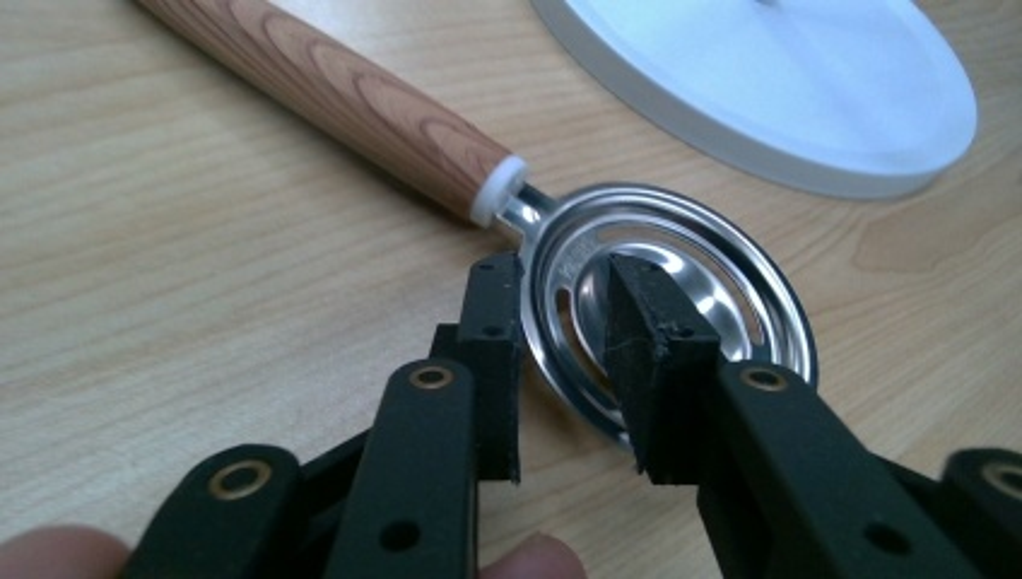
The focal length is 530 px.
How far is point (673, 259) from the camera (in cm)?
12.0
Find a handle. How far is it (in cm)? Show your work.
Position in the image: (353, 100)
Endpoints: (312, 121), (355, 53)
Size in the image = sqrt((355 - 312)^2 + (121 - 53)^2) = 80 px
Physical size: about 1.9 cm
Depth = focal length * physical size / size in the image = 530 * 1.9 / 80 = 12.6 cm
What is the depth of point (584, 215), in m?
0.11
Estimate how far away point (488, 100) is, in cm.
15.8
